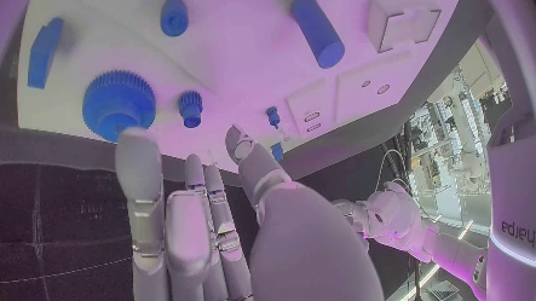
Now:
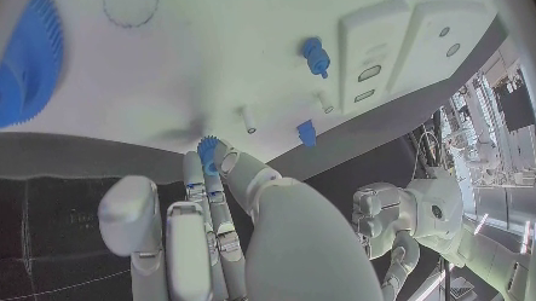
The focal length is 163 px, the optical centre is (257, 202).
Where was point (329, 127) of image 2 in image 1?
[293, 147]
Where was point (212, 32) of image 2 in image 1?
[221, 111]
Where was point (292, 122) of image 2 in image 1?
[266, 145]
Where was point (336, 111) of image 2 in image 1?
[296, 137]
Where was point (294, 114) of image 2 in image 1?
[267, 140]
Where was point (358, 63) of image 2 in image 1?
[302, 114]
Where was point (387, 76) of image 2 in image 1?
[329, 114]
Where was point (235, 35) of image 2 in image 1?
[231, 111]
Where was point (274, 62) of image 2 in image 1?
[251, 119]
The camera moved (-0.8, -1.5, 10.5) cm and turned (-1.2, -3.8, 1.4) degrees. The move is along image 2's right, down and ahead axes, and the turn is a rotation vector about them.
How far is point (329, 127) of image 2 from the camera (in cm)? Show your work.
Match in image 1: (293, 147)
Lens distortion: too large to triangulate
Depth ~ 22.5 cm
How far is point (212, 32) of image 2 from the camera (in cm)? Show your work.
Match in image 1: (221, 111)
Lens distortion: too large to triangulate
Depth ~ 6.2 cm
